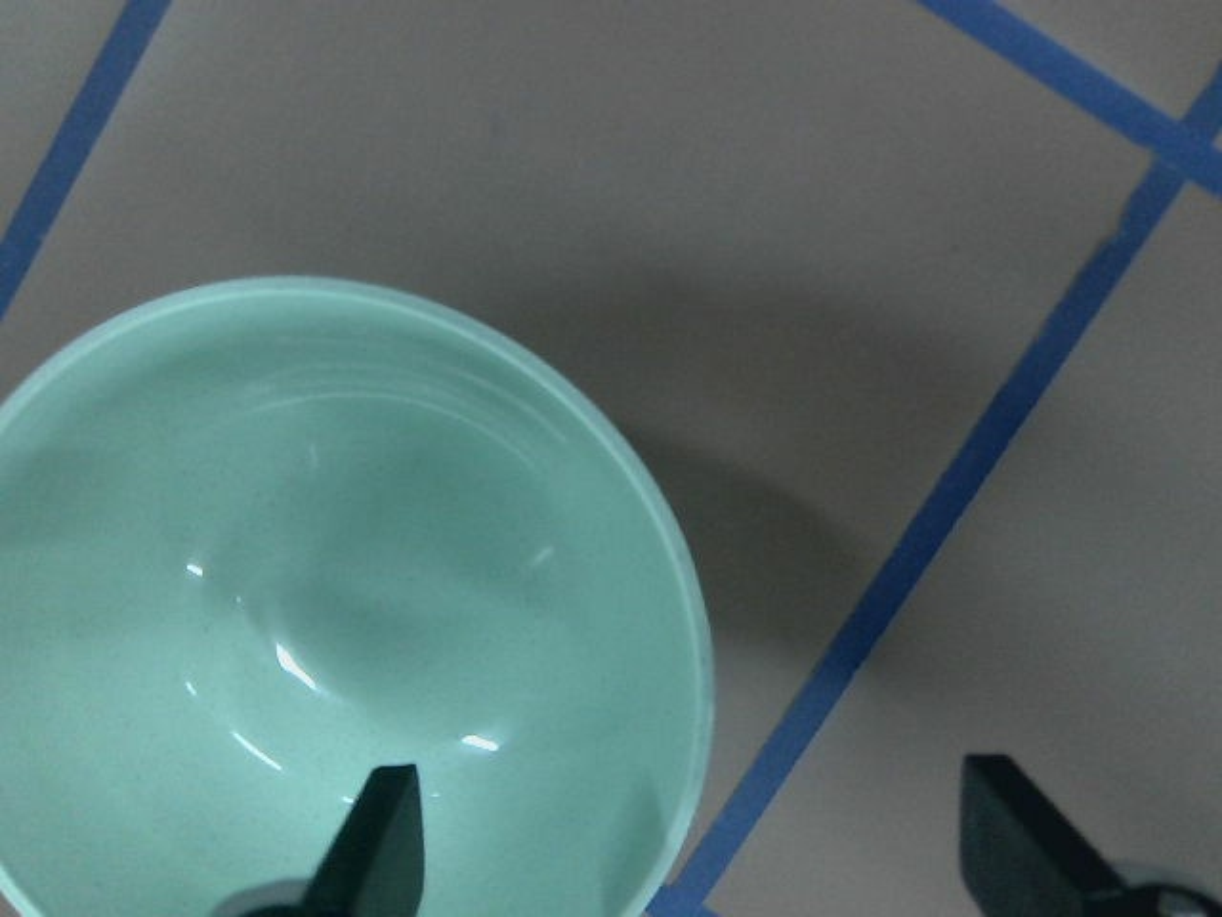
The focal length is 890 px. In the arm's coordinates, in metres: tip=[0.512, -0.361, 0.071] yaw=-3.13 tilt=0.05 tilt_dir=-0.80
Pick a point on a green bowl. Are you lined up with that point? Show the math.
Green bowl: pixel (325, 539)
Spot straight below the gripper: (684, 776)
Gap right in the picture ≈ -0.085 m
Gap up in the picture ≈ 0.036 m
Picture right, in the arm's axes = (cos(yaw), sin(yaw)) = (cos(-3.13), sin(-3.13)) = (-1.000, -0.012)
Picture up, in the arm's axes = (-sin(yaw), cos(yaw)) = (0.012, -1.000)
Move = gap right × picture right + gap up × picture up = -0.085 × (-1.000, -0.012) + 0.036 × (0.012, -1.000) = (0.085, -0.035) m
New position = tip + move = (0.512, -0.361) + (0.085, -0.035) = (0.597, -0.396) m
Distance to move = √(0.085² + (-0.035)²) = 0.092 m
Lined up (within 0.02 m)? 0.092 ≥ 0.02, so no
